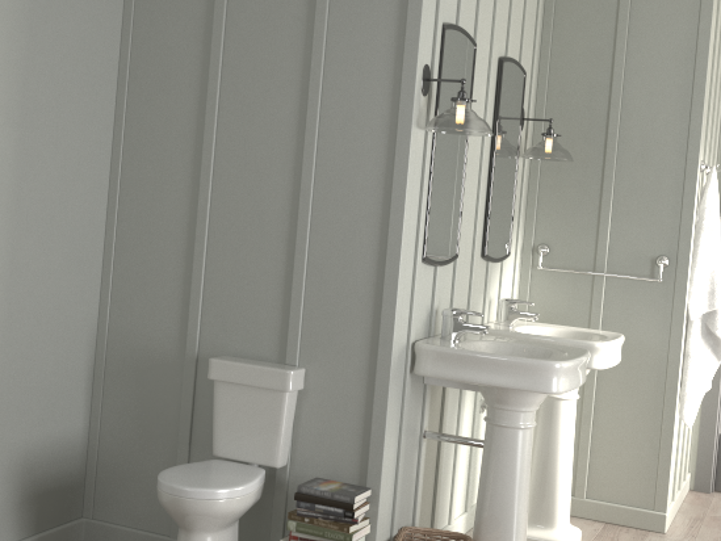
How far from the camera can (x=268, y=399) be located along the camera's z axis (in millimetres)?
3975

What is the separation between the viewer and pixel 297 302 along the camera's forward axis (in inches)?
159

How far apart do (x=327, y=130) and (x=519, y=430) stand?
1252 mm

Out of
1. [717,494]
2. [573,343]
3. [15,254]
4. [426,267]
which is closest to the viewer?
[15,254]

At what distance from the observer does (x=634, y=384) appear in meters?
5.39

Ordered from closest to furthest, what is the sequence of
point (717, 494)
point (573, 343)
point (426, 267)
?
point (426, 267) → point (573, 343) → point (717, 494)

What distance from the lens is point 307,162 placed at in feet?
13.2

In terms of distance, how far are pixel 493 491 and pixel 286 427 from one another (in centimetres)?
78

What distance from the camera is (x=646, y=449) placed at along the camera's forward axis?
5377 mm

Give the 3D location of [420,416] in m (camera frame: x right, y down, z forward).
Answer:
(0.22, 0.54, 4.32)

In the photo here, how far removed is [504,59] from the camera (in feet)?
15.9

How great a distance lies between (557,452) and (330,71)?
194cm

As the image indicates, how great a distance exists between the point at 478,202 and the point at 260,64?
1.14 meters

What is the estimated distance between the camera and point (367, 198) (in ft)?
13.0

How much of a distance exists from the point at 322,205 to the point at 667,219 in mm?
2004

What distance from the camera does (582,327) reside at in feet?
17.9

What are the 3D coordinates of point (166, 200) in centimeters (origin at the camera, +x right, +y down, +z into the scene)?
(-72, -26, 424)

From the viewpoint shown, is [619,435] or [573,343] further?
[619,435]

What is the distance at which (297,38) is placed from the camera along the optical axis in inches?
159

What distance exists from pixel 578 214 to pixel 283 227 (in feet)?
6.23

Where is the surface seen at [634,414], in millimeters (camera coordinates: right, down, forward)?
(1249, 654, 5393)

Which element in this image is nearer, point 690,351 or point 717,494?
point 690,351

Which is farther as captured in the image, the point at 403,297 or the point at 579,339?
the point at 579,339
